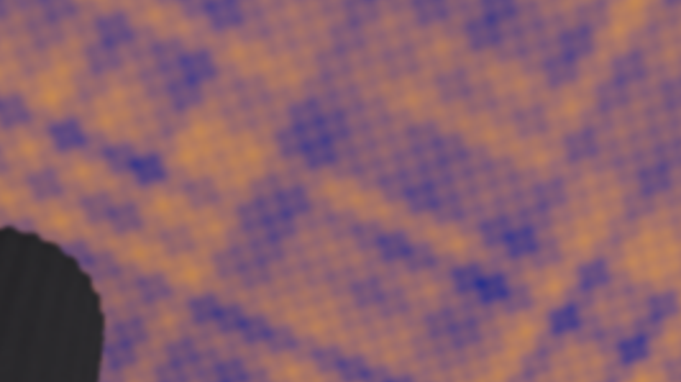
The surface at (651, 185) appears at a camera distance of 11.5cm.
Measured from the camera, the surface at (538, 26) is 10.8cm away.
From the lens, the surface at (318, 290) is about 11.5cm away.
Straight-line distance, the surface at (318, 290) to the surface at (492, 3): 3.1cm.
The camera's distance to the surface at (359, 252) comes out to 11.4cm.
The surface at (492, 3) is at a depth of 10.7cm.
